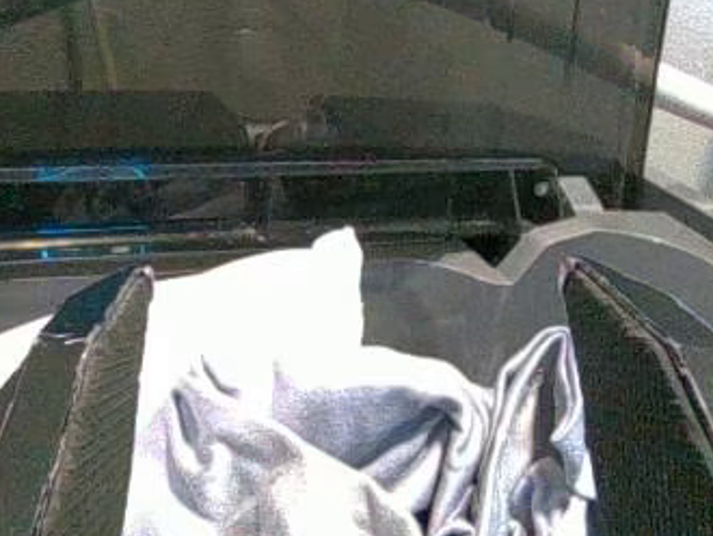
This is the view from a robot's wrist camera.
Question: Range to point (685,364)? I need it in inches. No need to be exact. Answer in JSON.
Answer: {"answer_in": 4}

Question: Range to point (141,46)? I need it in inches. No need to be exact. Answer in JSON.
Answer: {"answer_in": 12}

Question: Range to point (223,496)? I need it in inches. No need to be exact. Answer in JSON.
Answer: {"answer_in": 9}

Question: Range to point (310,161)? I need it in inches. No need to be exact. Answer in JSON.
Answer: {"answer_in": 14}

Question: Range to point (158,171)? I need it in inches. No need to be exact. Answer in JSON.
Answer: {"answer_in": 13}

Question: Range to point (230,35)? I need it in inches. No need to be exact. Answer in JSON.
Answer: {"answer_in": 13}

